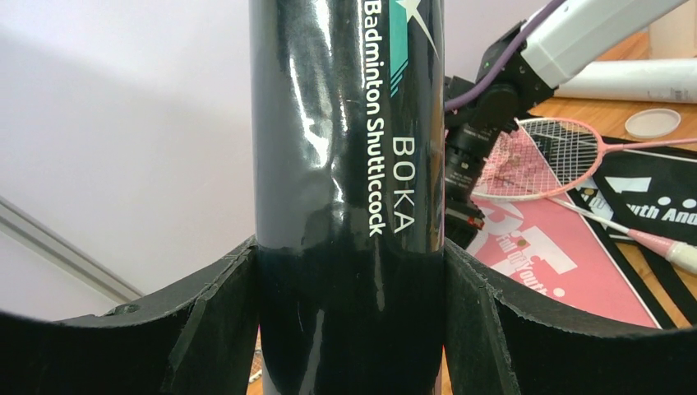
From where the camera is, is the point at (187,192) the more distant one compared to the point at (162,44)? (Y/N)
Y

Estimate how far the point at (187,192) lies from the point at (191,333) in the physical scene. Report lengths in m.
Around 0.671 m

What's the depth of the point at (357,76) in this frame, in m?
Around 0.096 m

